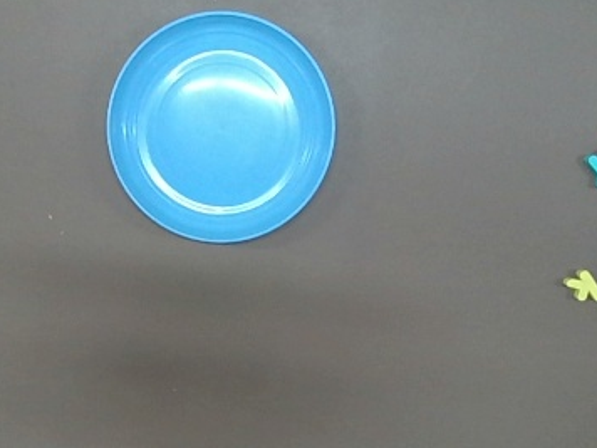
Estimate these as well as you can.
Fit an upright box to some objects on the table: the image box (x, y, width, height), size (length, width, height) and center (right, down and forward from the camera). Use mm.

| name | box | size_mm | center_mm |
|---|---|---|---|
| blue plate | [107, 12, 228, 231] | [192, 191, 19] | [-68, -83, 570] |

